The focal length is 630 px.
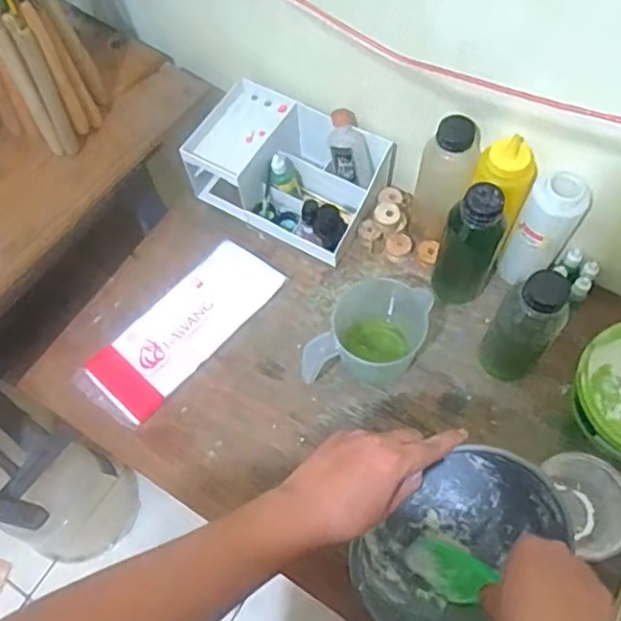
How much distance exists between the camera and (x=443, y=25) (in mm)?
605

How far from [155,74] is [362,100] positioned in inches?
11.48

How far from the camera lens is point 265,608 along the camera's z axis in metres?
1.307

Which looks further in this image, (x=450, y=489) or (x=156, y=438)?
(x=156, y=438)

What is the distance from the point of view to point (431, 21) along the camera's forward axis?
0.607 m

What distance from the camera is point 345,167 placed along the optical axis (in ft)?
2.664

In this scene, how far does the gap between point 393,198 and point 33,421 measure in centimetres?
75.4

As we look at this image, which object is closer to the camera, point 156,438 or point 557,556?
point 557,556

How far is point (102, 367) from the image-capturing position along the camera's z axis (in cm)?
76.0

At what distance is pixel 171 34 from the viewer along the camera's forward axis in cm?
90.2

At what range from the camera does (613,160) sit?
67.5 centimetres

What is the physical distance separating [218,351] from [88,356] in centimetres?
16.5

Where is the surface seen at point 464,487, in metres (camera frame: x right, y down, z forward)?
(0.160, 0.184, 0.654)

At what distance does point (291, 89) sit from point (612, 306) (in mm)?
502

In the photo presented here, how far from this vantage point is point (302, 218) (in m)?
0.815

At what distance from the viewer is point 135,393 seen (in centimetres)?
75.1

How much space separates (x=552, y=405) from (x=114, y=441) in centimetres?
50.8

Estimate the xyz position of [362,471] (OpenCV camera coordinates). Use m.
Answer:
(0.042, 0.130, 0.505)

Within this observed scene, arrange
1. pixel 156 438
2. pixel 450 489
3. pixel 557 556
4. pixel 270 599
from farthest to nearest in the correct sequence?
pixel 270 599, pixel 156 438, pixel 450 489, pixel 557 556

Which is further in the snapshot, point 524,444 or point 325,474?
point 524,444

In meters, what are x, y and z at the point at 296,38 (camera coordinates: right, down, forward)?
(-0.017, -0.332, 0.768)

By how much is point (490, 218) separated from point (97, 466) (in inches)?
41.56

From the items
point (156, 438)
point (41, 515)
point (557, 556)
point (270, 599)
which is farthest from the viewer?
point (270, 599)
